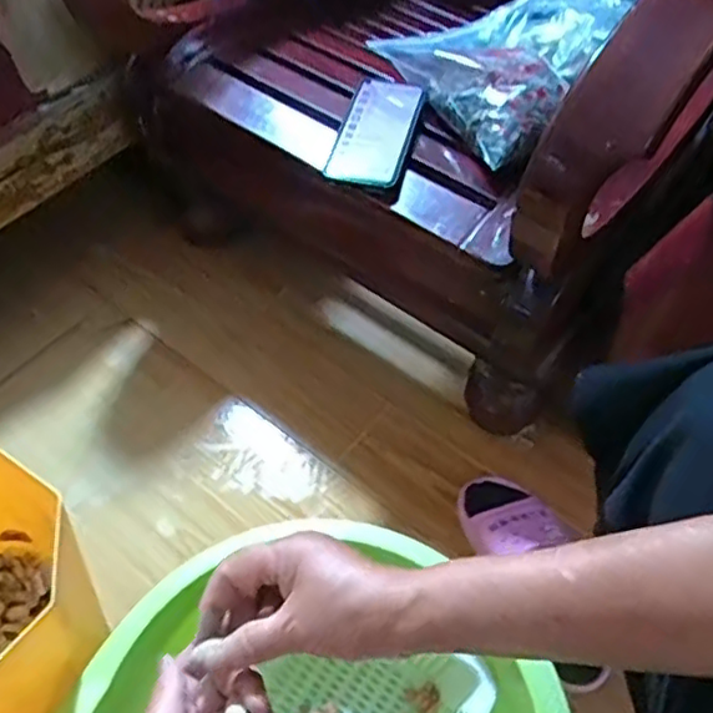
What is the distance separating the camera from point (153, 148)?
3.163 feet

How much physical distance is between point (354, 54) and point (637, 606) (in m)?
0.738

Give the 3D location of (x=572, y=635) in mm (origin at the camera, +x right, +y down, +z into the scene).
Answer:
(108, 139, 371)

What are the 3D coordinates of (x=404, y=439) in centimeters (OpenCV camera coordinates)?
(6.0, 10.3, 92.1)

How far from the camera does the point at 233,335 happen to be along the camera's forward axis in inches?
40.34

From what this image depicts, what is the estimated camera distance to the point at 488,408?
0.876 meters

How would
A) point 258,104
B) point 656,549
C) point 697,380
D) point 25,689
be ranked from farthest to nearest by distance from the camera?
1. point 258,104
2. point 25,689
3. point 697,380
4. point 656,549

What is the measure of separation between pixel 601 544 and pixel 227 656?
0.702 ft

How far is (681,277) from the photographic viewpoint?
70.6cm

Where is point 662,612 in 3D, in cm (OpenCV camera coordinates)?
(14.6, 12.2, 35.3)

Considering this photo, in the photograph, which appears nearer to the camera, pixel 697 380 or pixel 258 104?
pixel 697 380

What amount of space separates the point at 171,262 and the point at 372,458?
0.419 meters

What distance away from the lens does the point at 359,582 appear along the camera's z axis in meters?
0.406

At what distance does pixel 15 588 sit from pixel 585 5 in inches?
34.30

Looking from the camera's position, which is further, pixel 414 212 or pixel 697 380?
pixel 414 212

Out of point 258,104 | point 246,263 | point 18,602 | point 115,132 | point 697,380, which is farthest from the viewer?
point 246,263

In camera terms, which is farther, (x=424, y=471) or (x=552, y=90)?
(x=424, y=471)

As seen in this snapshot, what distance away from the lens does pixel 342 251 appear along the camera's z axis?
88.7 centimetres

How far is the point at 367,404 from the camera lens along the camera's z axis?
3.149ft

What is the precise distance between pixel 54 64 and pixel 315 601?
2.443ft

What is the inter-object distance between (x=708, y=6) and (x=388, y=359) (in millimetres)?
571

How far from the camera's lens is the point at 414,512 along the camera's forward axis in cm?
88.9

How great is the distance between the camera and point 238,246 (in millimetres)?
1040
